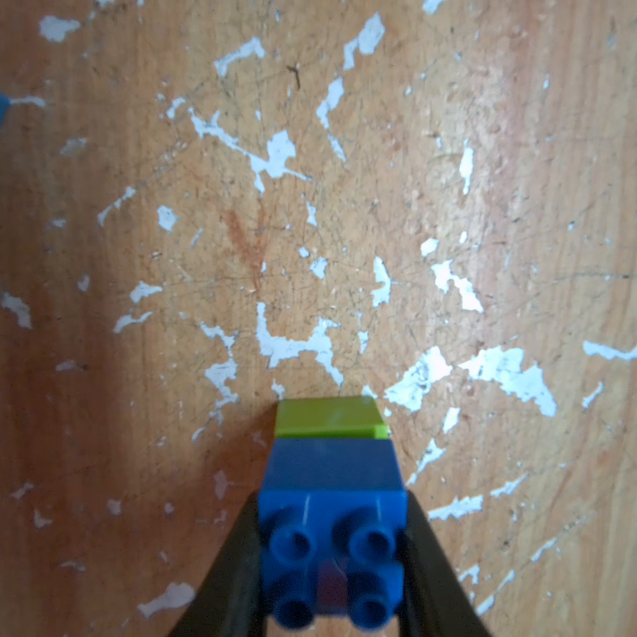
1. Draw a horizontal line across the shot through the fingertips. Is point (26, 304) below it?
no
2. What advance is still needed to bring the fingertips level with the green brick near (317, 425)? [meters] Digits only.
0.011
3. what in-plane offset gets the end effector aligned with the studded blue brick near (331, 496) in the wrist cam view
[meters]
0.000 to the left and 0.022 up
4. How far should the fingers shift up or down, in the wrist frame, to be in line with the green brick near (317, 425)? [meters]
0.017 up
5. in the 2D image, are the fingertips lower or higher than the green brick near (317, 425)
lower
